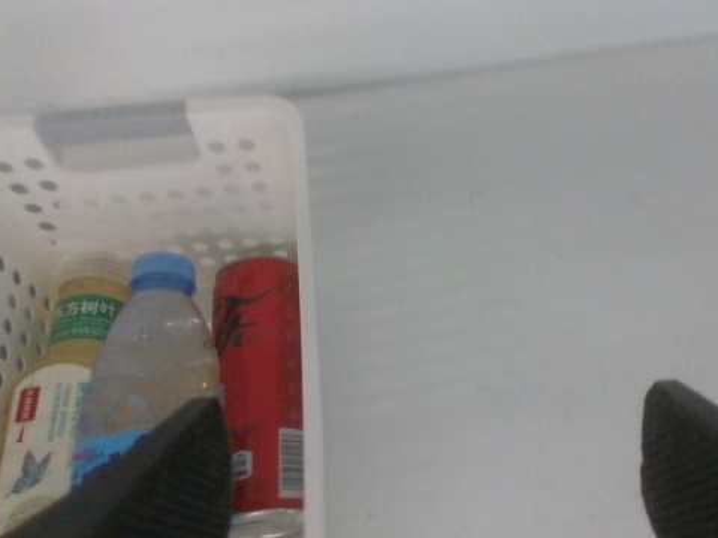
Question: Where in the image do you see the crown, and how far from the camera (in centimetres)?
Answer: I can't see the crown here.

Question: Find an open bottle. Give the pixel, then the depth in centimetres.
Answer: I don't see the open bottle anywhere in the frame.

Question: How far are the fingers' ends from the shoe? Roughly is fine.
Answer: This image doesn't seem to have a shoe in it.

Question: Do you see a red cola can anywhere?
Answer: yes

